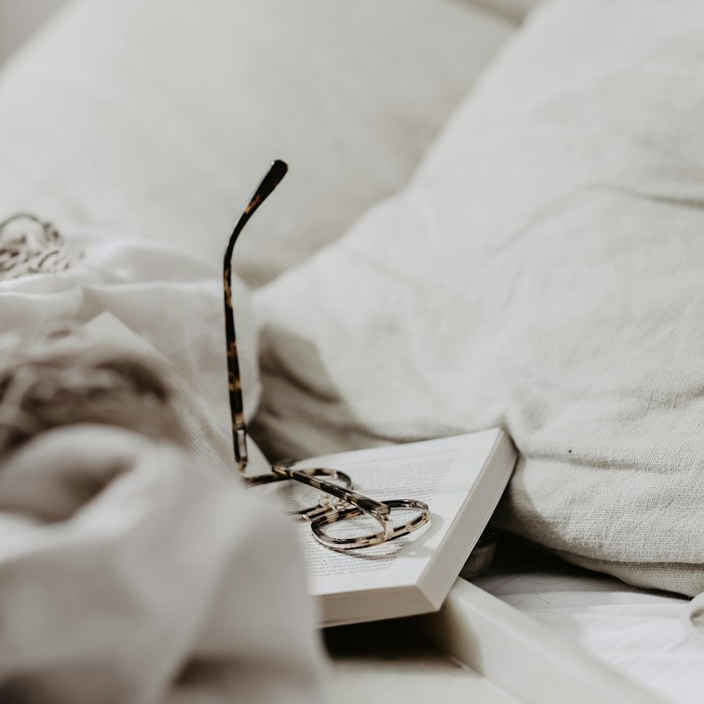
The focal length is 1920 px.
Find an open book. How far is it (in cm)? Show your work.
Position in the image: (425, 551)
Opposite edges: (324, 624), (497, 428)
Size in pixels = √((497 - 324)² + (624 - 428)²) = 261 px
True size ≈ 12.7 cm
Depth = focal length · true size / size in pixels = 1920 · 12.7 / 261 = 93.4 cm
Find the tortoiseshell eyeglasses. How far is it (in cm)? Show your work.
Position in the image: (312, 476)
Opposite edges: (228, 241), (357, 548)
Size in pixels = √((357 - 228)² + (548 - 241)²) = 333 px
True size ≈ 16.6 cm
Depth = focal length · true size / size in pixels = 1920 · 16.6 / 333 = 95.7 cm
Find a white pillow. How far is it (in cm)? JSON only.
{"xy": [211, 97], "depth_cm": 141.4}
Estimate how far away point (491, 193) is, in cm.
112.4
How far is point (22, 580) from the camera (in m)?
0.726
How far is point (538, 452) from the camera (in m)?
1.012
